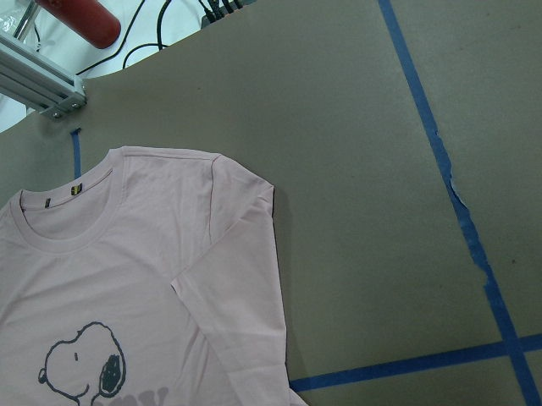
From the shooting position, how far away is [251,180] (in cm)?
39.6

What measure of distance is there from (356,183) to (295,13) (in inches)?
8.18

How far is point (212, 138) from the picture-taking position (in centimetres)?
42.7

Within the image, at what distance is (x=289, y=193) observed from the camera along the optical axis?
37.8 centimetres

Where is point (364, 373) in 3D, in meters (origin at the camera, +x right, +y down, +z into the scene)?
(0.074, 0.138, 0.314)

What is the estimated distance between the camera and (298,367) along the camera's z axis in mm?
335

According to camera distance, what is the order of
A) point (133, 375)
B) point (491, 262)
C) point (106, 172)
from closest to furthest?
point (491, 262)
point (133, 375)
point (106, 172)

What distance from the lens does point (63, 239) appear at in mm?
473

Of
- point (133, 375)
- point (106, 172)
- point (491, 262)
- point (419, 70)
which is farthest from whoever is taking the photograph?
point (106, 172)

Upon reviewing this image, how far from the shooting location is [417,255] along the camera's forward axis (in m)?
0.321

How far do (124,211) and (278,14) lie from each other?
0.281 metres

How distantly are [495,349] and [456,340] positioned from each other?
2.6 cm

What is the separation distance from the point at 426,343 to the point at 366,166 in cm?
15.6

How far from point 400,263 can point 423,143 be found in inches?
4.19

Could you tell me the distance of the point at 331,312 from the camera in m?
0.335

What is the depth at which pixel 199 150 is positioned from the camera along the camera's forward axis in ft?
1.412

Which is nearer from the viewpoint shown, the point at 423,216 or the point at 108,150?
the point at 423,216

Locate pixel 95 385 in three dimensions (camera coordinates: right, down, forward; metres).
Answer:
(-0.184, 0.192, 0.407)

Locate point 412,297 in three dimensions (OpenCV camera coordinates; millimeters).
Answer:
(112, 77, 315)

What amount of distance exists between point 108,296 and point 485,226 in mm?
376

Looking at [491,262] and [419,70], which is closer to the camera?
[491,262]

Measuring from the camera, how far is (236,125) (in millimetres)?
420

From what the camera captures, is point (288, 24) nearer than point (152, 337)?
No
